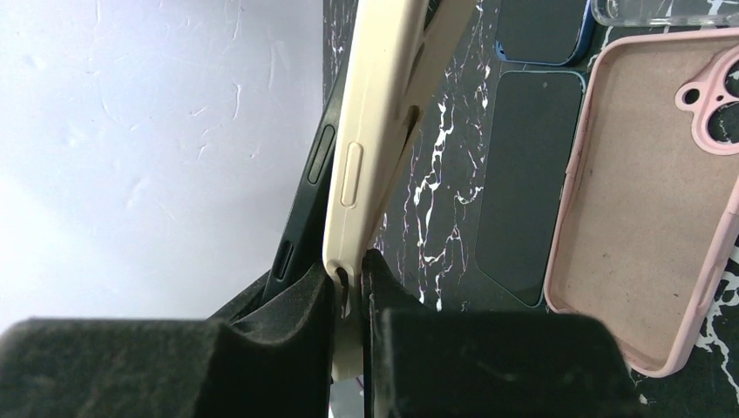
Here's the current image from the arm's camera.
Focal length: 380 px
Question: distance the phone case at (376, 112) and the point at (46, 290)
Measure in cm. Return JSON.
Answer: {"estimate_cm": 76.0}

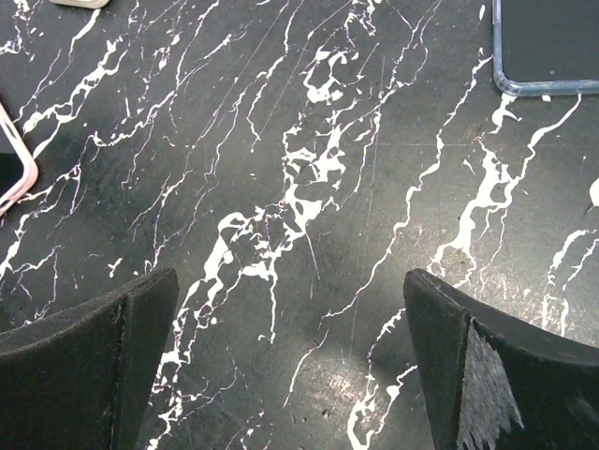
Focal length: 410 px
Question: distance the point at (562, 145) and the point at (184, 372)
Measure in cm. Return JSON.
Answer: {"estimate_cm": 27.6}

